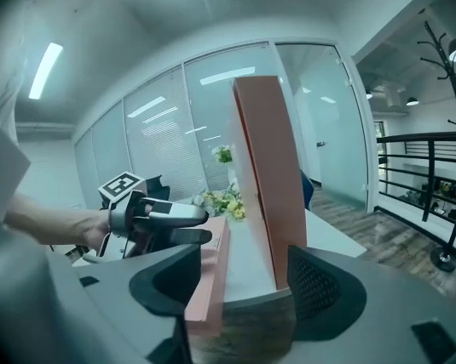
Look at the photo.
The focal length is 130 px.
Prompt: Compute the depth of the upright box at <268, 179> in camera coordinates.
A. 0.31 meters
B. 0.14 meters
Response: B

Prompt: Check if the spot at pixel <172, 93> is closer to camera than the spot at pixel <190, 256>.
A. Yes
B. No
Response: B

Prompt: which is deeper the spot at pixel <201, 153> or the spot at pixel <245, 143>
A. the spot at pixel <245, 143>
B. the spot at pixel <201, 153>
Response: B

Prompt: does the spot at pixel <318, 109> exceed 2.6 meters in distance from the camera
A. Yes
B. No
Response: B

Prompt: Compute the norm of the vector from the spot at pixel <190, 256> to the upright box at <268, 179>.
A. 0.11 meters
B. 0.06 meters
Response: A

